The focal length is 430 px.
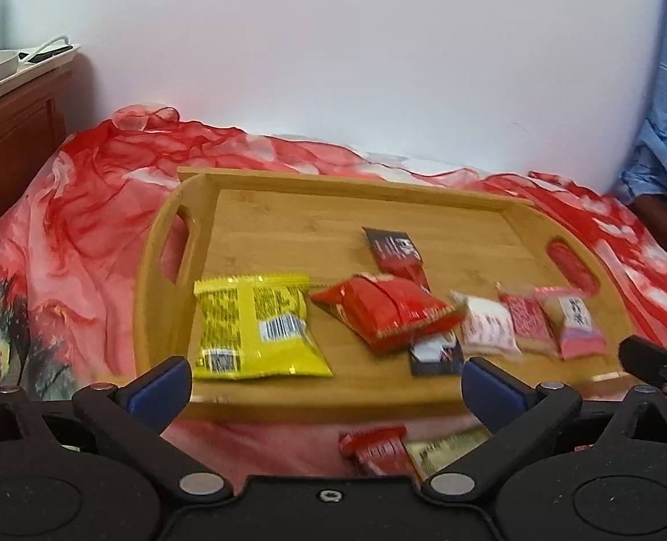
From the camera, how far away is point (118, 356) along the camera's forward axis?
0.771ft

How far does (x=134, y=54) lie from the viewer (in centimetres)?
53.1

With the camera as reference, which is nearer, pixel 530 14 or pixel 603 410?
pixel 603 410

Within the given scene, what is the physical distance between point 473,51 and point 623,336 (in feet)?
1.58

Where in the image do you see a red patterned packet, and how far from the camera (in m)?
(528, 320), 0.300 m

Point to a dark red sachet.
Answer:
(396, 251)

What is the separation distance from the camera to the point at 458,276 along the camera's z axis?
1.126 feet

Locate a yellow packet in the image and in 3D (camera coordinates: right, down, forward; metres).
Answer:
(258, 326), at (-0.043, 0.032, 0.244)

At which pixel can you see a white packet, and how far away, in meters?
(487, 326), 0.271 meters

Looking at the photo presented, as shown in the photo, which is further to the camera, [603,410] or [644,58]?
[644,58]

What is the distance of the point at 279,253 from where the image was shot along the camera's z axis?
0.33 m

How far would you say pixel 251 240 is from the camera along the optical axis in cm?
34.0

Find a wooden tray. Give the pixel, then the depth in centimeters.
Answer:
[275,217], 37.3 centimeters

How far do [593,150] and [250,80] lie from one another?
0.62m

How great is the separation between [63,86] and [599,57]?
2.745ft

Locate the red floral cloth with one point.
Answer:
(75, 240)

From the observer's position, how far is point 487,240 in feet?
1.30

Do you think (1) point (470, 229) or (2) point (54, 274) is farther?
(1) point (470, 229)

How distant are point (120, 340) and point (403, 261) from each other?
0.676ft

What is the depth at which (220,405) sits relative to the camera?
20.1 cm

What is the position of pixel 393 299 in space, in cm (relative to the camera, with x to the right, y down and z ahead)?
(3.4, 1.6, 23.9)

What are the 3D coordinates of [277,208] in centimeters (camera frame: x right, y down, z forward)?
(-5.1, -5.6, 38.5)

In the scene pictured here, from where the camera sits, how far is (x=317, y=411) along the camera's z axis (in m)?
0.21
